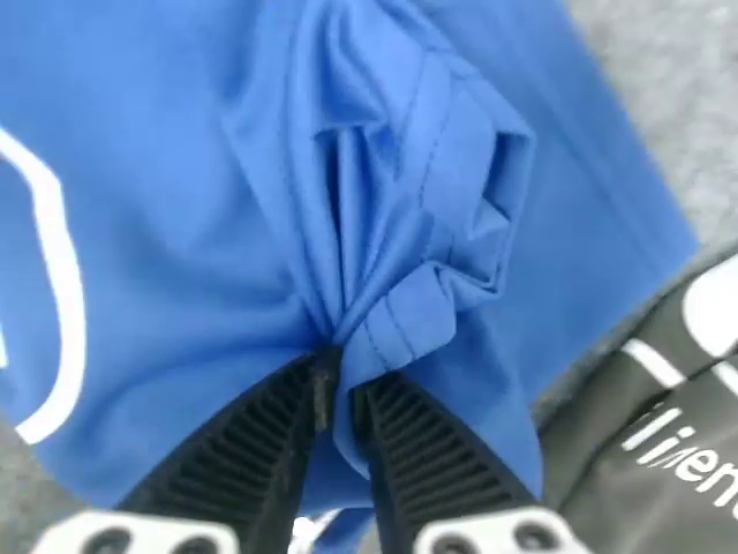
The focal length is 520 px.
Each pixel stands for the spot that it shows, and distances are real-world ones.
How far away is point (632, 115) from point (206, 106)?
11.2 cm

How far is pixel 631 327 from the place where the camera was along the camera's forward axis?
164 millimetres

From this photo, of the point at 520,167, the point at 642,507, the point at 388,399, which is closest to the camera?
the point at 388,399

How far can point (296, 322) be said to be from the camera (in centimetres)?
13.0

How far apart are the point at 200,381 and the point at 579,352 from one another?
10.7 centimetres

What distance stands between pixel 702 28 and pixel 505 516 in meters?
0.14

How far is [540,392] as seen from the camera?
165 millimetres

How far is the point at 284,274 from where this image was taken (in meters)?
0.13

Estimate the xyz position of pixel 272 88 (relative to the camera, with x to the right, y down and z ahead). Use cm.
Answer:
(-2.5, -4.3, 11.9)

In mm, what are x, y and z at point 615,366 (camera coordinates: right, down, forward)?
(72, 27, 160)

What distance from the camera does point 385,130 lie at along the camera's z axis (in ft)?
0.40

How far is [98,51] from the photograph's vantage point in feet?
0.36

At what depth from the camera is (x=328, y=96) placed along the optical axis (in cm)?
12.0

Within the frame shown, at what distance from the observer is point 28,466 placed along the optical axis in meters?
0.14

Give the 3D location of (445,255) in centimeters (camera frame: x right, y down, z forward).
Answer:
(1.6, -0.5, 12.8)

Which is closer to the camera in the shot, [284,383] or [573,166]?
[284,383]

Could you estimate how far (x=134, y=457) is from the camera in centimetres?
12.6

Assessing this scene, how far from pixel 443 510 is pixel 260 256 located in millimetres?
73

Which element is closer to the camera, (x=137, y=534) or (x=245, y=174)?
(x=137, y=534)

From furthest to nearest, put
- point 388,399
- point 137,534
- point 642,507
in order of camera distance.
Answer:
point 642,507 → point 388,399 → point 137,534

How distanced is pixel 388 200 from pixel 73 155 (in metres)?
0.07
